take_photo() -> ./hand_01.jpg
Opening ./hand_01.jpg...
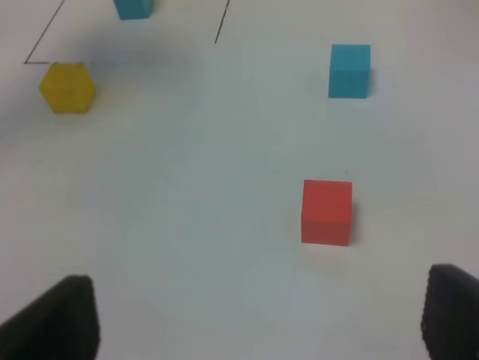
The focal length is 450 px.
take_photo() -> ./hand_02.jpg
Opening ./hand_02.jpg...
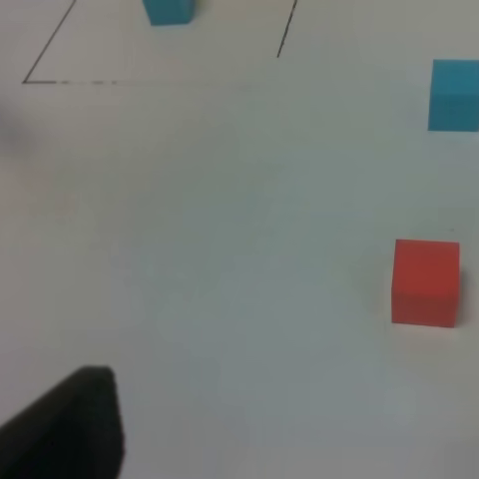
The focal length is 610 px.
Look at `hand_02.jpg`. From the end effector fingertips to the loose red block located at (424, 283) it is 259 millimetres.
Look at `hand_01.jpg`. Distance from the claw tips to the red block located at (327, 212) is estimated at 259 millimetres.
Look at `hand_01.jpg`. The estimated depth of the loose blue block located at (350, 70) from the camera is 467 millimetres.
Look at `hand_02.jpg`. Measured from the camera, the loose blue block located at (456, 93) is 467 millimetres away.
